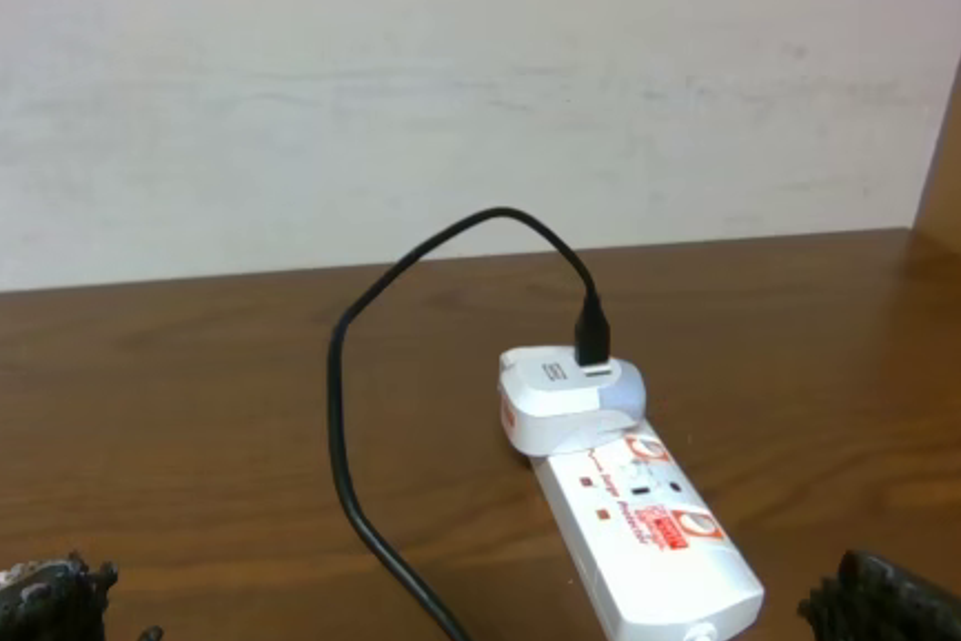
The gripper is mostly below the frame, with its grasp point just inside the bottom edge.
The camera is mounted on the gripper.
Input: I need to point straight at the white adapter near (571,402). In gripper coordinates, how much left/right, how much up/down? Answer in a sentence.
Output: To line the gripper up with the white adapter near (571,402) in its own frame, it should move 57 millimeters to the right and 88 millimeters down.
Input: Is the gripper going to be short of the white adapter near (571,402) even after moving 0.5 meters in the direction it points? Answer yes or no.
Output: no
